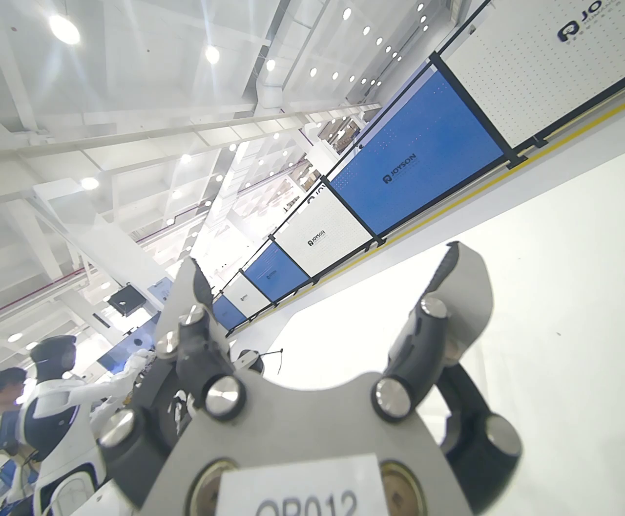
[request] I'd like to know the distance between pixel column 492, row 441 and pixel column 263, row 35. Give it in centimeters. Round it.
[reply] 553 centimeters.
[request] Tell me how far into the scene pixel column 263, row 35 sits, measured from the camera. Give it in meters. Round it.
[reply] 3.91 meters.
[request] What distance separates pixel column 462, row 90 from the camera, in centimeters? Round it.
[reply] 171 centimeters.
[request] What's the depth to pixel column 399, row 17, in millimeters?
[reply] 4903 millimeters.
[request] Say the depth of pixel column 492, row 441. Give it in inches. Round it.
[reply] 2 inches.
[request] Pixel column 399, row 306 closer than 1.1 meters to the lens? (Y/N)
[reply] Y.
